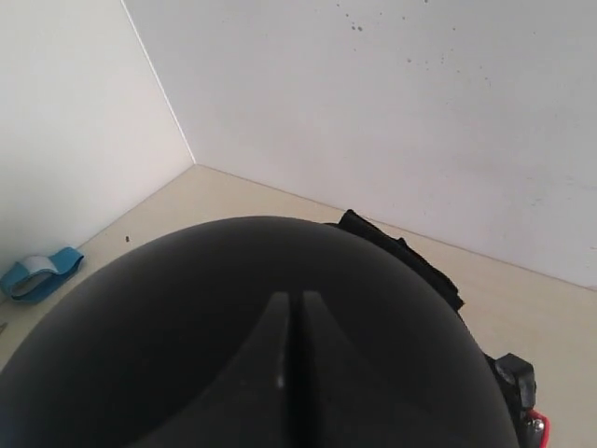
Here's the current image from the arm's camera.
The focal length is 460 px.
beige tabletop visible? yes
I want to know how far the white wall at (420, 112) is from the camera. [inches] approximately 21.6 inches
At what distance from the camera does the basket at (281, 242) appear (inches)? I don't see any basket in this image.
